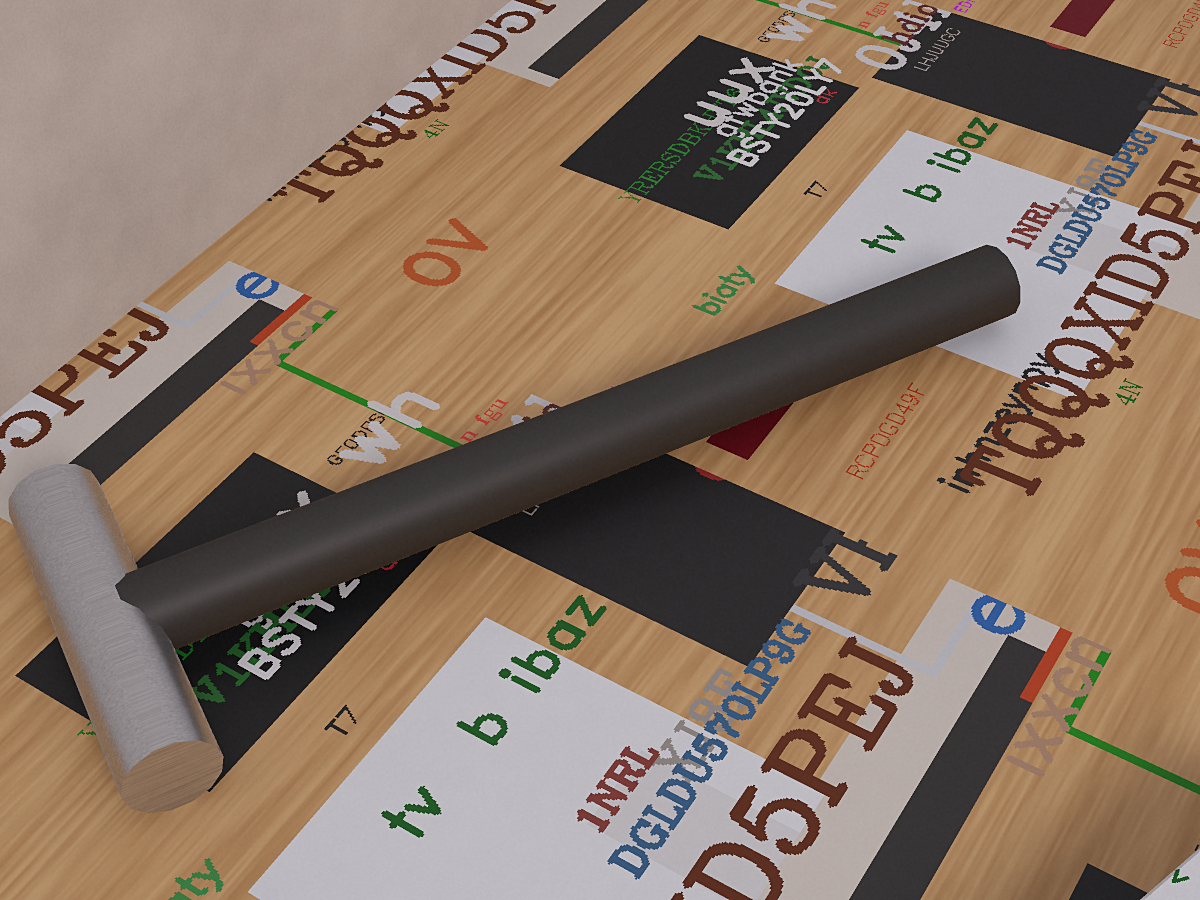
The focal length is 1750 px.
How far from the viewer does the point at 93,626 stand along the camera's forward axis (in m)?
0.465

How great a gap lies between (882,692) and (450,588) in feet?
0.414

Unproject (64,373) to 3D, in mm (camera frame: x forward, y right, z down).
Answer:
(572, -175, -25)

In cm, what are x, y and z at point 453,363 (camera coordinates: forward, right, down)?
(57.2, -4.8, -2.8)

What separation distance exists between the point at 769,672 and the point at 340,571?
0.123 m

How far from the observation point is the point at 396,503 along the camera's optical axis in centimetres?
49.6

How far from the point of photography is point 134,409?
559 mm

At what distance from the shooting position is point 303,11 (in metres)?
0.611

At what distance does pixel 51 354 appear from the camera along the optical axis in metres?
0.568

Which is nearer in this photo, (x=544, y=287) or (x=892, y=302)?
(x=892, y=302)

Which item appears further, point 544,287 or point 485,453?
point 544,287

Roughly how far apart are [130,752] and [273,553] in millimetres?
71

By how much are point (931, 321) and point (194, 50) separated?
9.99 inches

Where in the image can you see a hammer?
[423,509]

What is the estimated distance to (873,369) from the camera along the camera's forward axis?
0.554 metres

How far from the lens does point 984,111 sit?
2.176 ft

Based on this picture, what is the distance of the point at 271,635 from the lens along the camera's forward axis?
0.495 meters

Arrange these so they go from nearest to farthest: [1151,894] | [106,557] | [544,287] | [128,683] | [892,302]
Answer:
[1151,894], [128,683], [106,557], [892,302], [544,287]
